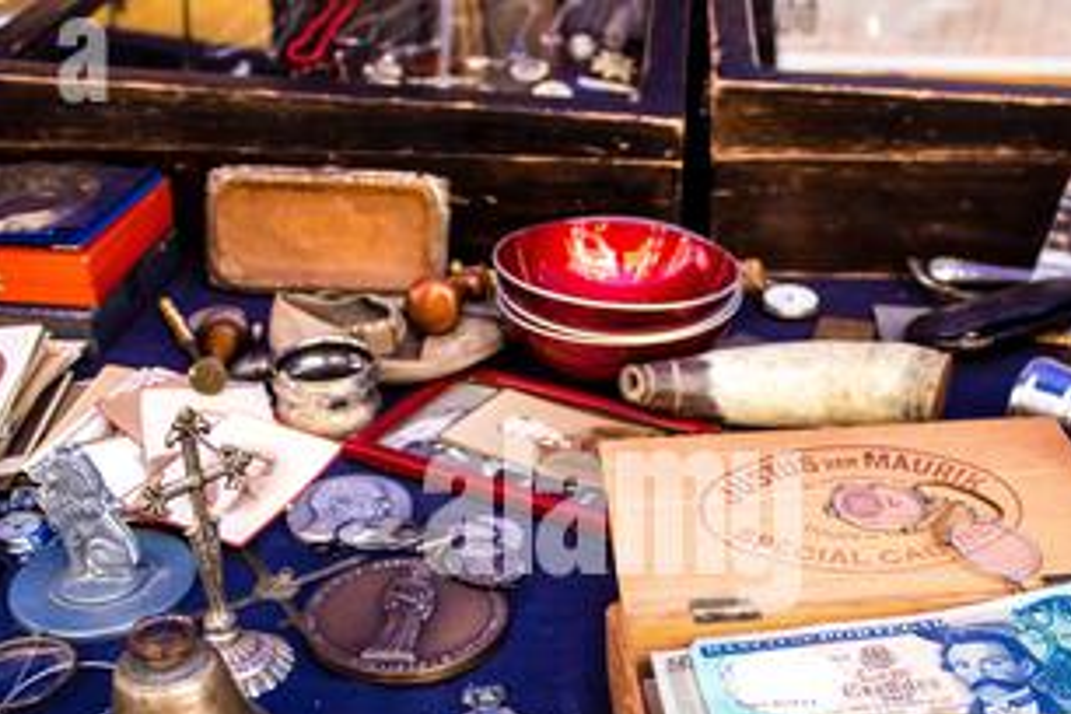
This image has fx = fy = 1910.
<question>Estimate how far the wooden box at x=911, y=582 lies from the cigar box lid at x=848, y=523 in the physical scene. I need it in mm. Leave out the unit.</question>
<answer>39</answer>
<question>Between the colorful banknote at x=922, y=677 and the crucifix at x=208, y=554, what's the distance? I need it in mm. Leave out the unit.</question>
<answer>240</answer>
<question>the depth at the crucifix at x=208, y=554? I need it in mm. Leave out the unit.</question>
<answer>637</answer>
